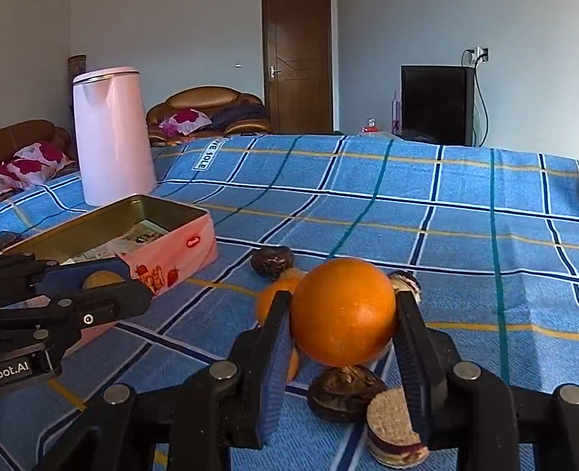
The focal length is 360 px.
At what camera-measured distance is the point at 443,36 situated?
1761 mm

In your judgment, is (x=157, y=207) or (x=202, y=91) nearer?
(x=157, y=207)

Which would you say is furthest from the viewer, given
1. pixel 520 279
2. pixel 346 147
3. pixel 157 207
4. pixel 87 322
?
pixel 346 147

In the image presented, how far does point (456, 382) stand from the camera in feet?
0.222

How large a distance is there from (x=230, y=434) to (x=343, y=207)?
39.9cm

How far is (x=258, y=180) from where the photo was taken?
54.6 centimetres

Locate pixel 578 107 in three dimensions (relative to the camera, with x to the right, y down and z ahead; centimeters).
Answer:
(104.3, -45.7, 93.8)

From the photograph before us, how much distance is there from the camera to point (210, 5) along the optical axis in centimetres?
367.4

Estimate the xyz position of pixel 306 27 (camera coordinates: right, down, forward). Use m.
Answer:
(0.149, -2.601, 4.009)

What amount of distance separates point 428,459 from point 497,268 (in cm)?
20.0

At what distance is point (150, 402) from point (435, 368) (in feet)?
0.216

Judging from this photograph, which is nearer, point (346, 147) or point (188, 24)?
point (346, 147)

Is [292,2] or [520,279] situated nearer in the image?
[520,279]

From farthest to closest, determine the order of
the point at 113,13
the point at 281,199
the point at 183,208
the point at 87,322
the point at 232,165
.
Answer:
1. the point at 113,13
2. the point at 232,165
3. the point at 281,199
4. the point at 183,208
5. the point at 87,322

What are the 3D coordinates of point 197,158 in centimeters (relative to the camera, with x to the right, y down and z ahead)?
(-17.0, -13.6, 63.0)

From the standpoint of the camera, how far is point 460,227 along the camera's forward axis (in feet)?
1.216

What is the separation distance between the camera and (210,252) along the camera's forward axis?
34.7 cm

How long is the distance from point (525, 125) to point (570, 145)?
0.281 metres

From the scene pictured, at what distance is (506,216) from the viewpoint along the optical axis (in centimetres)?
38.2

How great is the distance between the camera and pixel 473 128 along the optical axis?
64.00 inches

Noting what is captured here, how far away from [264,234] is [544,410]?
349mm

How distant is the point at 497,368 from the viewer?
185 millimetres

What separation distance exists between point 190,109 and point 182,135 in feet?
1.593
